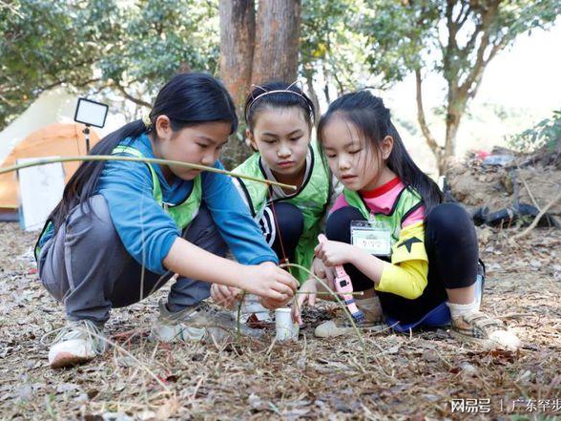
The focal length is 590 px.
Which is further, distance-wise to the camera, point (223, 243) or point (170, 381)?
point (223, 243)

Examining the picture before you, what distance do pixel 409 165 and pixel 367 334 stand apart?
54cm

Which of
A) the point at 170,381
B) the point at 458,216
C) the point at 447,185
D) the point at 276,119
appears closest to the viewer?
the point at 170,381

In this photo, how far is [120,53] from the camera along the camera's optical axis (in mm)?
9623

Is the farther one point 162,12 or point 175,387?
point 162,12

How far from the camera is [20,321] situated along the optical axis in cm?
227

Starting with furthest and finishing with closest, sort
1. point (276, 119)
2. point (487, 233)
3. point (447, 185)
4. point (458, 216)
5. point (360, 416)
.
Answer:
point (447, 185), point (487, 233), point (276, 119), point (458, 216), point (360, 416)

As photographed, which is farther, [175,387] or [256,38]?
[256,38]

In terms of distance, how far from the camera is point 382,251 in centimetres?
180

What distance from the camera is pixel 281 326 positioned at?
171 centimetres

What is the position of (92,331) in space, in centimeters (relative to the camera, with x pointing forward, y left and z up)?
(158, 50, -32)

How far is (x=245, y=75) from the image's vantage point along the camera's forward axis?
446 centimetres

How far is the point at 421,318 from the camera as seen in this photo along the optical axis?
1849 mm

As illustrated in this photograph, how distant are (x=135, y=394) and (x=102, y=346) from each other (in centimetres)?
40

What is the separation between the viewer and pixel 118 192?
5.00ft

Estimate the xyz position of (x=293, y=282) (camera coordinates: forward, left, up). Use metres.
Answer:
(1.45, -0.03, -0.18)

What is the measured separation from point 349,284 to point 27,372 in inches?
36.9

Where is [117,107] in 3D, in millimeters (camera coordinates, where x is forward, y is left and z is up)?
(13640, 3741, 2370)

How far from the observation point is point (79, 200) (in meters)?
1.61

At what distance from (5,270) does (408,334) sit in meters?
2.81

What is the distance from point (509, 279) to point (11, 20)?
672cm

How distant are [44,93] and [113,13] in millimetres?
1992

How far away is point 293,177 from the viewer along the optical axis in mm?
2197
